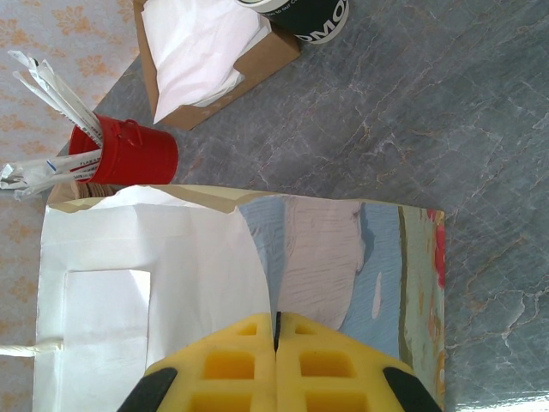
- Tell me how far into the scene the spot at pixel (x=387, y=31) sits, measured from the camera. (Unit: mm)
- ~330 millimeters
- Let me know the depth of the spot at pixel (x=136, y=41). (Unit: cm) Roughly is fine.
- ~59 centimeters
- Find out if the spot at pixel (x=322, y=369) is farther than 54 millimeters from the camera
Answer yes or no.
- yes
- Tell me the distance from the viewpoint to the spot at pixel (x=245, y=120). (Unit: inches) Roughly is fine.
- ~17 inches
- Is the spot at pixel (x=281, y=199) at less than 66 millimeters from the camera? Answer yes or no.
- no
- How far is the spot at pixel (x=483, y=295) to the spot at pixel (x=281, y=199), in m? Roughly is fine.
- ~0.26 meters
